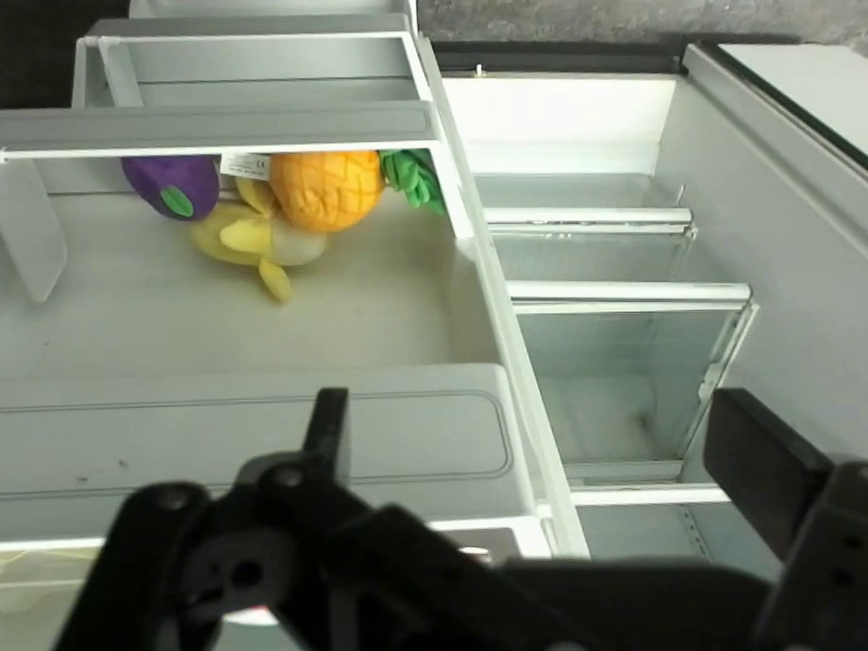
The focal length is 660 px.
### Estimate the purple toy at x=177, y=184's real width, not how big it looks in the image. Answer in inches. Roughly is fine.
approximately 3 in

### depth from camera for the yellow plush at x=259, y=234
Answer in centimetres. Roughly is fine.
approximately 59 cm

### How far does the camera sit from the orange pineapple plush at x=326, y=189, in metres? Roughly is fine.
approximately 0.53 m

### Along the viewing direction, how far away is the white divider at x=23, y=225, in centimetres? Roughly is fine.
approximately 55 cm

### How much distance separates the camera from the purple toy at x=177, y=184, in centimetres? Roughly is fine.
approximately 55 cm

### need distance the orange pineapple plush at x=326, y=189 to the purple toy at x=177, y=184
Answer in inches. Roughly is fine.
approximately 5 in

